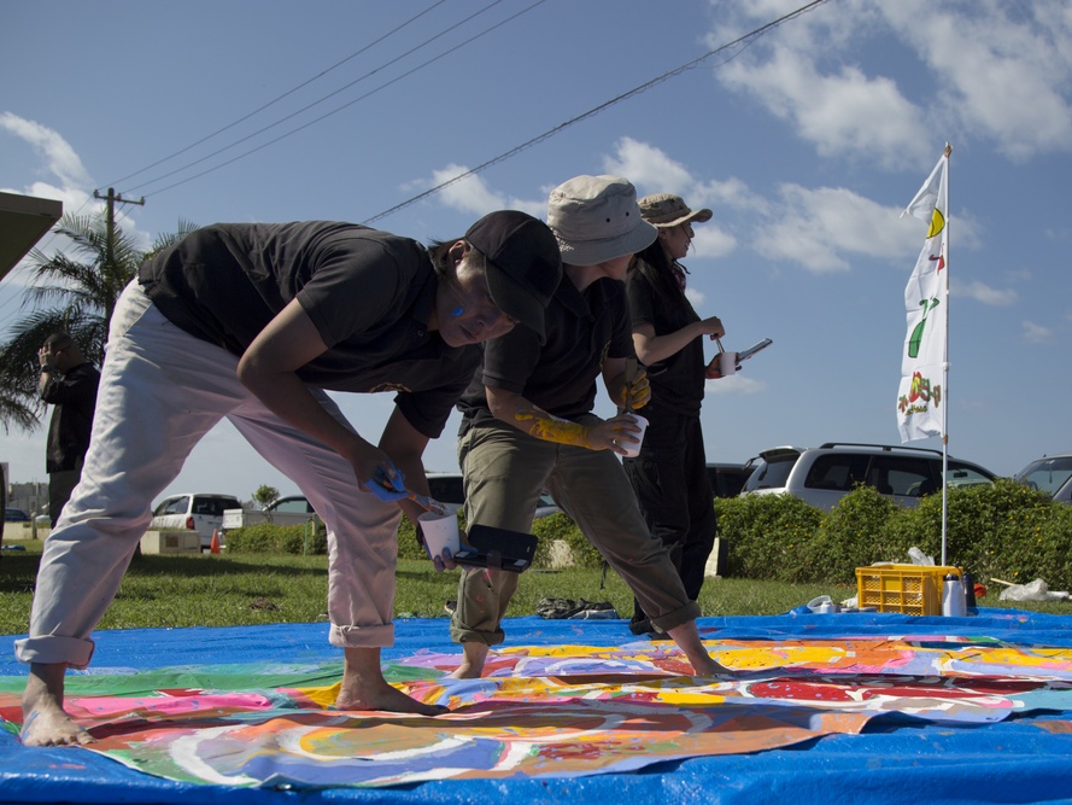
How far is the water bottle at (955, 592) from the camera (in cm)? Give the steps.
Edge pixels: (954, 573), (954, 616)
Real span: about 25.2 cm
Span in the image = 616 - 573 = 43 px
Focal length: about 1060 px
Depth = focal length * real span / span in the image = 1060 * 25.2 / 43 = 621.2 cm
